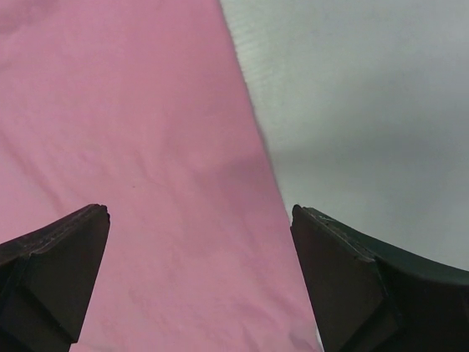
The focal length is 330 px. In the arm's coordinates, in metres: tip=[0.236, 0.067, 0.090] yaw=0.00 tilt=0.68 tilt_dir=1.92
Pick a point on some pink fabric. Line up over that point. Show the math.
Pink fabric: at (89, 86)
Where the gripper would land: (228, 150)
Gap right in the picture ≈ -0.109 m
Gap up in the picture ≈ 0.042 m
Picture right, in the arm's axes = (cos(yaw), sin(yaw)) = (cos(0.00), sin(0.00)) = (1.000, 0.000)
Picture up, in the arm's axes = (-sin(yaw), cos(yaw)) = (0.000, 1.000)
Move = gap right × picture right + gap up × picture up = -0.109 × (1.000, 0.000) + 0.042 × (0.000, 1.000) = (-0.109, 0.042) m
New position = tip + move = (0.236, 0.067) + (-0.109, 0.042) = (0.127, 0.109) m
Distance to move = √((-0.109)² + 0.042²) = 0.117 m
Lined up before moving (within 0.02 m)? 0.117 ≥ 0.02, so no
